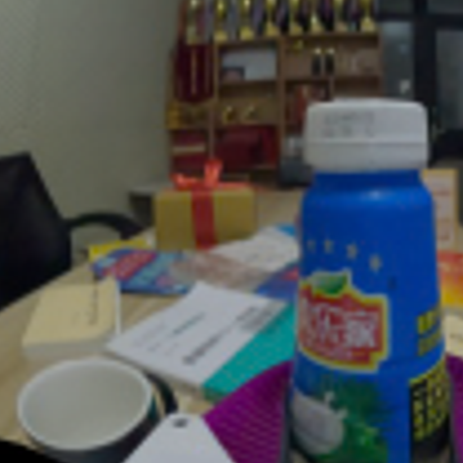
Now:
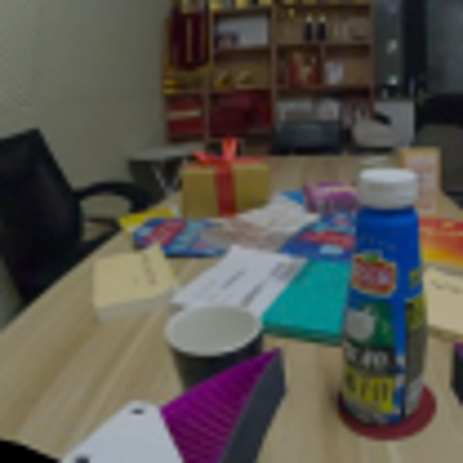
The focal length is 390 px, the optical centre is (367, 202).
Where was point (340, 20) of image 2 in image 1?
[349, 51]
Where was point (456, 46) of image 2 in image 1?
out of view
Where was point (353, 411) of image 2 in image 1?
out of view
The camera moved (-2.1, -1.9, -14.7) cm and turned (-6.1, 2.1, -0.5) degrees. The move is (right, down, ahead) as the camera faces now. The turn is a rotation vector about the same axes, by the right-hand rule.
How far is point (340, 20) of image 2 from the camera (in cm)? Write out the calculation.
Match in image 1: (349, 51)
Lens distortion: too large to triangulate
Depth by eye ≈ 315.1 cm
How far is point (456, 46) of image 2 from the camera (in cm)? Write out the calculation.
Match in image 1: out of view, so can't triangulate
Depth by eye ≈ 351.7 cm
